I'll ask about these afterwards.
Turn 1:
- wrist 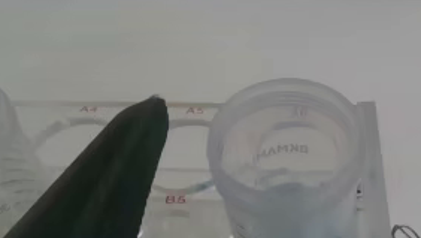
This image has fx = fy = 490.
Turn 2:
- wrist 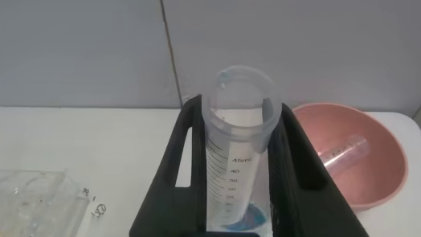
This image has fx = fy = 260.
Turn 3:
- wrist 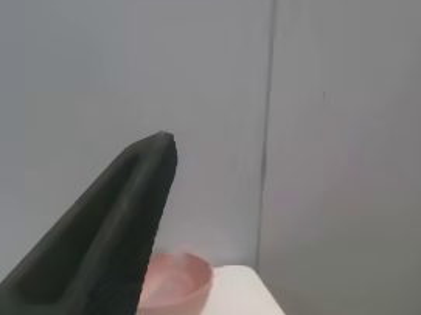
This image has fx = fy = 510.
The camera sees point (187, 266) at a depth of 70.3 centimeters.
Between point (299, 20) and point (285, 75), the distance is 8.1 centimeters.
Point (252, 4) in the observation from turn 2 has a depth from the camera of 32.6 centimeters.
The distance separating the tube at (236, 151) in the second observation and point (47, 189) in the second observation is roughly 27.6 centimeters.
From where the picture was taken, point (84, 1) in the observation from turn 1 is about 36.5 centimeters away.
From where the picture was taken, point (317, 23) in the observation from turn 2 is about 33.6 centimeters away.
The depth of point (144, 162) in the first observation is 10.9 centimeters.
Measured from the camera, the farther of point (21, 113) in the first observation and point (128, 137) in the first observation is point (21, 113) in the first observation.
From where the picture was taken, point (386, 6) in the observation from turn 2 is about 31.3 centimeters away.
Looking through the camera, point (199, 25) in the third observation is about 71.0 centimeters away.
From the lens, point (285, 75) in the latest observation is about 75.7 centimeters away.
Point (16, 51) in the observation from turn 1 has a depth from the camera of 33.2 centimeters.
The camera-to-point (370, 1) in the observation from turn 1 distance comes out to 32.9 centimeters.
